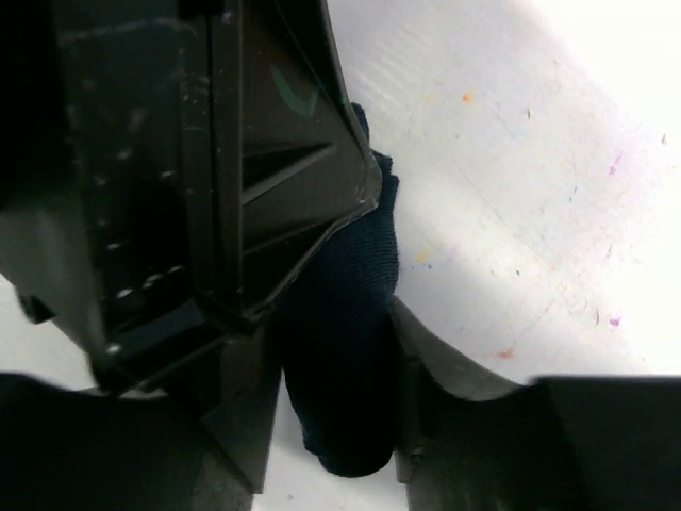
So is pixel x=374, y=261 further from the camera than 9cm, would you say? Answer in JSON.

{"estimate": true}

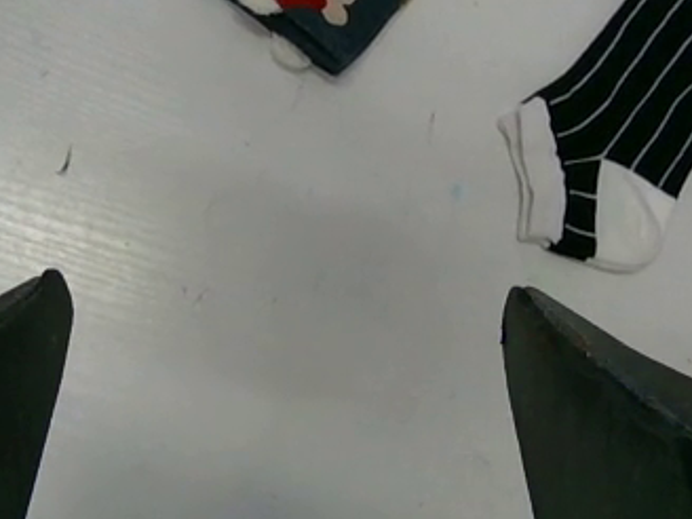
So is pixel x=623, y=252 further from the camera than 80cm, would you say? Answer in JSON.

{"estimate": false}

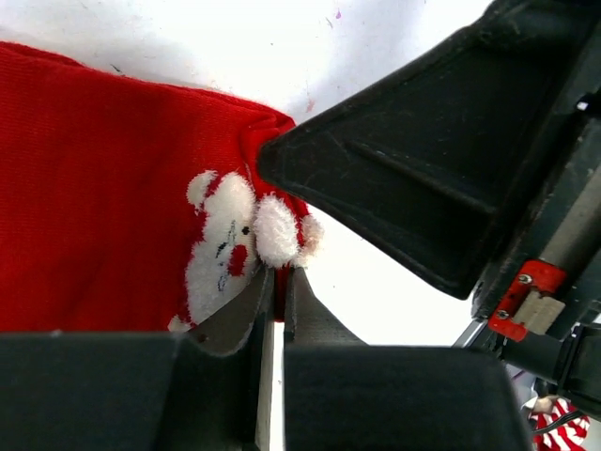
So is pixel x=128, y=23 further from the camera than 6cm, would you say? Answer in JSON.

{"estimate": true}

